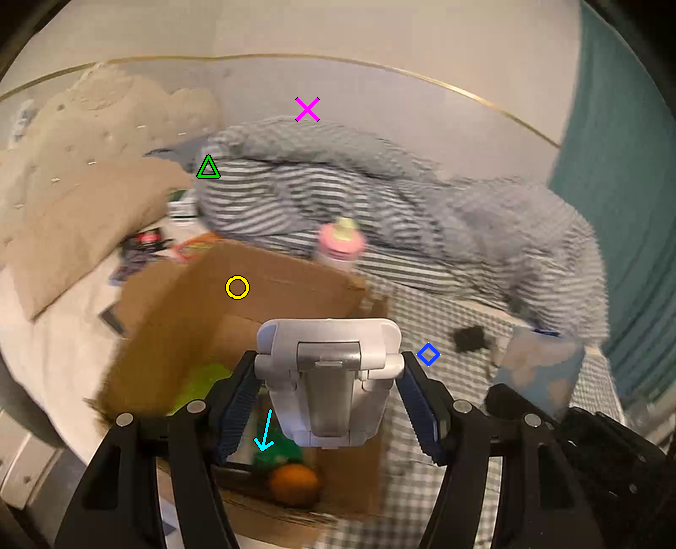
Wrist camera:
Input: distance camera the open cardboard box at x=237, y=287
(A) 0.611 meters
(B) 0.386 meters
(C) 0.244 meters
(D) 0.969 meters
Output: B
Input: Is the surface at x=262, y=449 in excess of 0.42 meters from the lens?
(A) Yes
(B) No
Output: B
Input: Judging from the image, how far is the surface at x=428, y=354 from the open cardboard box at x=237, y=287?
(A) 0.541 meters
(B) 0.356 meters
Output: B
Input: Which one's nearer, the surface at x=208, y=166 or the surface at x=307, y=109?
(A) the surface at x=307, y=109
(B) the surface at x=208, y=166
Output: B
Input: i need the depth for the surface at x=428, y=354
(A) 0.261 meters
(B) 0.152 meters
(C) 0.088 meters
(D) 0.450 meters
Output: D
